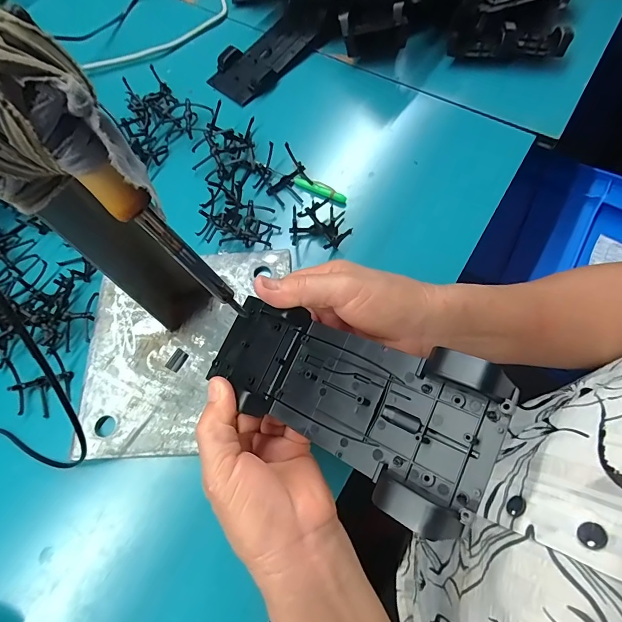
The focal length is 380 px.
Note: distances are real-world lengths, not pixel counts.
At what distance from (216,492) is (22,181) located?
0.617ft

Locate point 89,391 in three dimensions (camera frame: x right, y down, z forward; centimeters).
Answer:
(-20.6, 7.5, 35.1)

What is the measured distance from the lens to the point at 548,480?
222mm

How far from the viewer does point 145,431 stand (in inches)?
13.12

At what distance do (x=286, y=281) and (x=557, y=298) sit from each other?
8.17 inches

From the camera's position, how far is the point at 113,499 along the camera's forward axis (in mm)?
320

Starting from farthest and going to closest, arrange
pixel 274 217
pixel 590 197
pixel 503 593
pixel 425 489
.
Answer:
pixel 590 197 > pixel 274 217 > pixel 503 593 > pixel 425 489

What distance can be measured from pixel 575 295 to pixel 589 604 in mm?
203

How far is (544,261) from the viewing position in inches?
25.28

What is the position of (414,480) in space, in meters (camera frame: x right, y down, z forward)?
(0.051, 0.083, 0.185)

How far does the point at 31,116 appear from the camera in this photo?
157 mm

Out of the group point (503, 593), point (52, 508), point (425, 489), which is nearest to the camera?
point (425, 489)

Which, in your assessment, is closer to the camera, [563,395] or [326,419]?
[326,419]

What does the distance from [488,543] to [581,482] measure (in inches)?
2.69

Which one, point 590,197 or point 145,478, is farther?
point 590,197

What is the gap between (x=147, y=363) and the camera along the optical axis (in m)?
0.357

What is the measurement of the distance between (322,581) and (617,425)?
0.586 ft

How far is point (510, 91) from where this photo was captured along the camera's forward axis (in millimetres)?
509

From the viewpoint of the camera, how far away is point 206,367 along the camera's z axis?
0.353 meters

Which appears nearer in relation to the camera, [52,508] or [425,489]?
[425,489]

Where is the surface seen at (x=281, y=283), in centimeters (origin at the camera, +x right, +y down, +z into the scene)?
(-2.0, -1.8, 24.6)

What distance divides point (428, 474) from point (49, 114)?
0.772ft

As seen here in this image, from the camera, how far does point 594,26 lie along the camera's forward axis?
0.526 m
